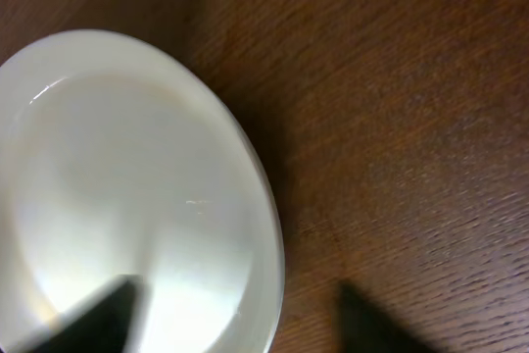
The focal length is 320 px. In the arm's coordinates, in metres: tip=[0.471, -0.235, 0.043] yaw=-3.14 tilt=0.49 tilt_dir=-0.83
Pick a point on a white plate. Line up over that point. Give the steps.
White plate: pixel (112, 184)
Spot straight below the gripper: (262, 256)
Offset right in the picture ≈ -0.084 m
Offset up in the picture ≈ 0.024 m
Picture right, in the arm's axes = (cos(yaw), sin(yaw)) = (cos(-3.14), sin(-3.14)) = (-1.000, -0.002)
Picture up, in the arm's axes = (-sin(yaw), cos(yaw)) = (0.002, -1.000)
Move = offset right × picture right + offset up × picture up = -0.084 × (-1.000, -0.002) + 0.024 × (0.002, -1.000) = (0.084, -0.024) m
Target = tip + move = (0.471, -0.235) + (0.084, -0.024) = (0.555, -0.259) m
Distance to move = √(0.084² + (-0.024)²) = 0.087 m
Lined up already (within 0.02 m)? 0.087 ≥ 0.02, so no
